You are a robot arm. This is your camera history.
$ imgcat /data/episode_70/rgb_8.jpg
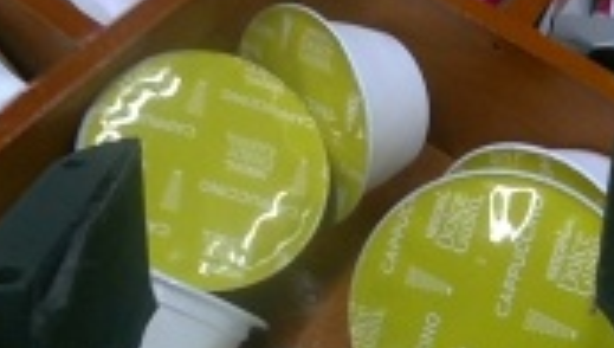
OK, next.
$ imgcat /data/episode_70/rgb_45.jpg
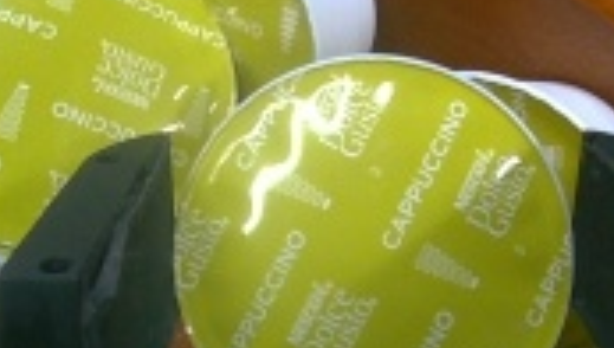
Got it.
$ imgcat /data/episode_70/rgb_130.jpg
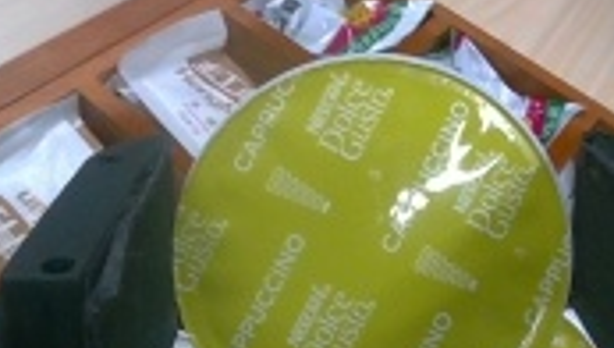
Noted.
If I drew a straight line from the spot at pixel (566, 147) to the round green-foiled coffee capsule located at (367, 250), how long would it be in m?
The real-world distance between the spot at pixel (566, 147) and the round green-foiled coffee capsule located at (367, 250) is approximately 0.185 metres.
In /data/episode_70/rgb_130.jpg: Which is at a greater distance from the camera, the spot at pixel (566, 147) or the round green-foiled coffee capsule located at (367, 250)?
Comparing the round green-foiled coffee capsule located at (367, 250) and the spot at pixel (566, 147), the more distant object is the spot at pixel (566, 147).
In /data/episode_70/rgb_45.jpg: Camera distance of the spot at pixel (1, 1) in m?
Looking through the camera, the spot at pixel (1, 1) is about 0.114 metres away.
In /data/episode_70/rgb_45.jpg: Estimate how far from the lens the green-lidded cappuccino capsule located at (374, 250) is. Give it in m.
The distance between the lens and the green-lidded cappuccino capsule located at (374, 250) is 0.094 metres.
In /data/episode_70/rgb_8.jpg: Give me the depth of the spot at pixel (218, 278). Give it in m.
The estimated depth of the spot at pixel (218, 278) from the camera is 0.156 metres.
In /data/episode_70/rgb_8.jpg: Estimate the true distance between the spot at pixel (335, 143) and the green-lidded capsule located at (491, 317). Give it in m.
Taking depth into account, the spot at pixel (335, 143) and the green-lidded capsule located at (491, 317) are 0.054 metres apart.
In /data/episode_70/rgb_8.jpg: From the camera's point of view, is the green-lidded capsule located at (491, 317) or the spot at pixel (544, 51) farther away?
Between the spot at pixel (544, 51) and the green-lidded capsule located at (491, 317), the object deeper in the scene is the spot at pixel (544, 51).
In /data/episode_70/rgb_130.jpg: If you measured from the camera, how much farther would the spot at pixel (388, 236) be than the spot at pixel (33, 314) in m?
The difference in camera distance, the spot at pixel (388, 236) minus the spot at pixel (33, 314), is 0.026 metres.
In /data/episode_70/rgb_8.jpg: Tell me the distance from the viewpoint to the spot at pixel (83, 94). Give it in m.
Judging by eye, the spot at pixel (83, 94) is 0.157 metres from the camera.
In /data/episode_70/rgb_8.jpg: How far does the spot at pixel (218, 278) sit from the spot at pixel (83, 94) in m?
The distance from the spot at pixel (83, 94) to the spot at pixel (218, 278) is 0.047 metres.
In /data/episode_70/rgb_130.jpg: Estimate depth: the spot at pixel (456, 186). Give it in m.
The camera is separated from the spot at pixel (456, 186) by 0.095 metres.
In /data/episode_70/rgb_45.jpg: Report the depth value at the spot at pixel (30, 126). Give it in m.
The camera's distance to the spot at pixel (30, 126) comes out to 0.113 metres.
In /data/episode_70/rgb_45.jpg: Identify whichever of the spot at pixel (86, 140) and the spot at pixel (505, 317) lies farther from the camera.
Of the spot at pixel (86, 140) and the spot at pixel (505, 317), the one farther from the camera is the spot at pixel (86, 140).
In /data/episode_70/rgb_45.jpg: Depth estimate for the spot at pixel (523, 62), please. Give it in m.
Looking through the camera, the spot at pixel (523, 62) is about 0.145 metres away.
